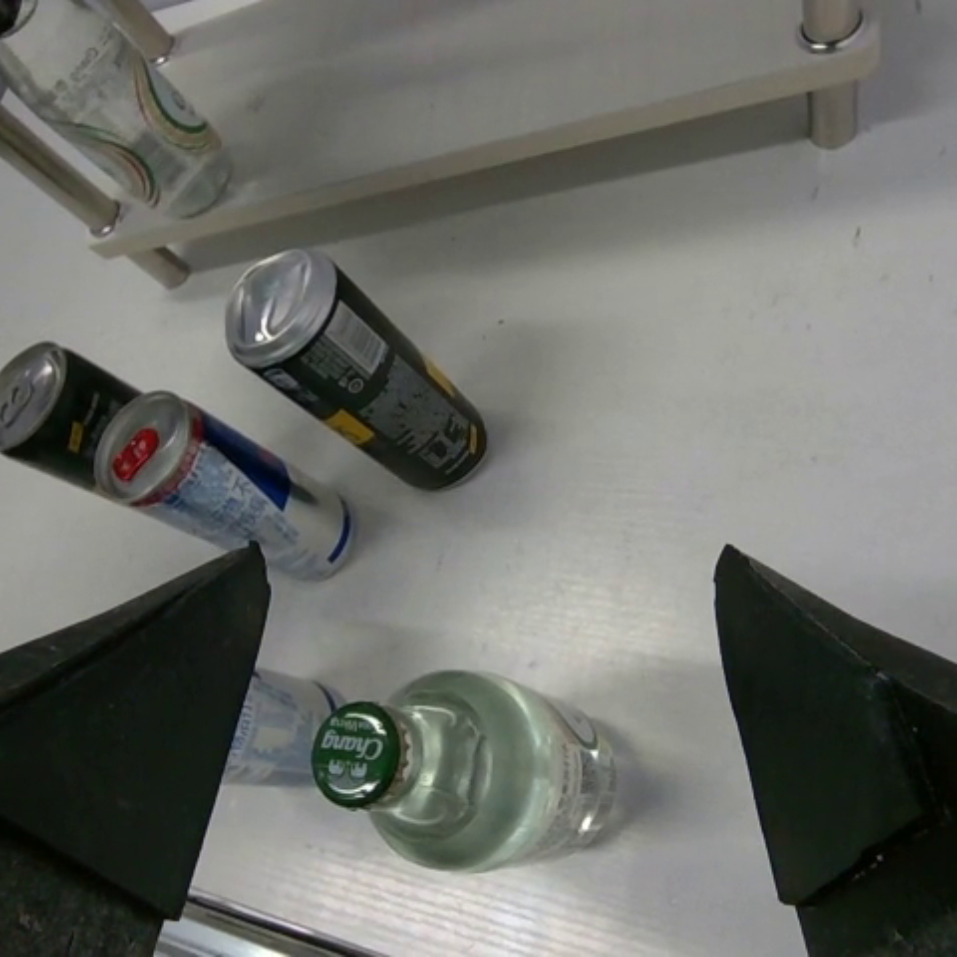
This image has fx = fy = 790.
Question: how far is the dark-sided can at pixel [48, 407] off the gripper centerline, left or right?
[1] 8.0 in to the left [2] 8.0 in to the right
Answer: 1

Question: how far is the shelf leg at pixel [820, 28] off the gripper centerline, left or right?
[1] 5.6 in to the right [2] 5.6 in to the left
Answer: 1

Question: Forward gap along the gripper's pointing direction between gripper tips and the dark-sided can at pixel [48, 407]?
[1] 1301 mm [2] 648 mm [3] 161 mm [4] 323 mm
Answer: 3

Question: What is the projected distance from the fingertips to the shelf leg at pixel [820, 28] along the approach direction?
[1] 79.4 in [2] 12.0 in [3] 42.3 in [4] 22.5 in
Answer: 2

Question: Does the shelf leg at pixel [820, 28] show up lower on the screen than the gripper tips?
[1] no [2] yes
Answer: 1

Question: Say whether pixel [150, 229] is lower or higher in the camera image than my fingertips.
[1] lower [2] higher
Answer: 2

